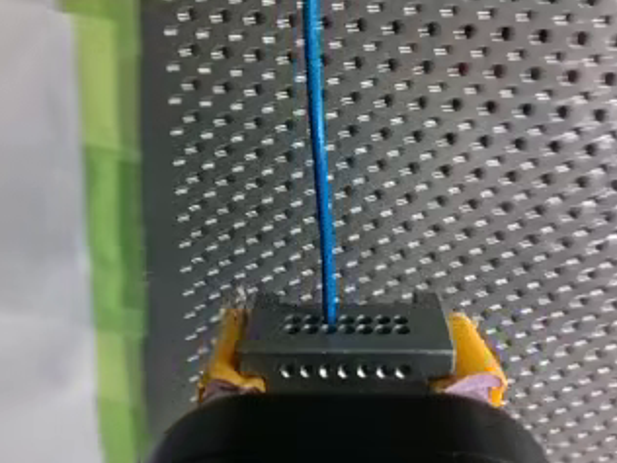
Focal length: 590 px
Is the spot at (422, 241) less than 7 in from the camera?
Nope

Range to the spot at (440, 36) (inches)?
13

The spot at (151, 170) or the spot at (53, 368): which one is nearer the camera?
spot at (151, 170)

What's the distance from my viewpoint to the spot at (559, 149) (inches)?
13

Estimate the distance from the camera to the spot at (276, 45). Report lengths in inches.
14

At what distance from the camera does the spot at (502, 94) appear (inches)?
13

